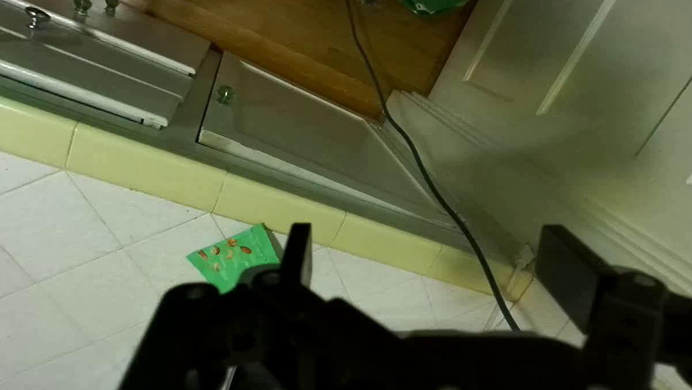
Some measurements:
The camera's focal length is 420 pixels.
1. Estimate the depth separation of pixel (181, 45) relative to pixel (617, 170). (Unit: cm) A rough figure will do. Digits only.
22
2. If you measured straight from pixel (636, 261) to pixel (205, 31) with a ruler, what would you get? (Unit: cm) A rough figure will do. Digits only.
115
3. Pixel (621, 319) vs pixel (636, 261), which is nearer the lens?
pixel (621, 319)
4. At what distance from the camera does pixel (205, 31) appear? (Unit: cm) A rough figure will do. Digits only.
120
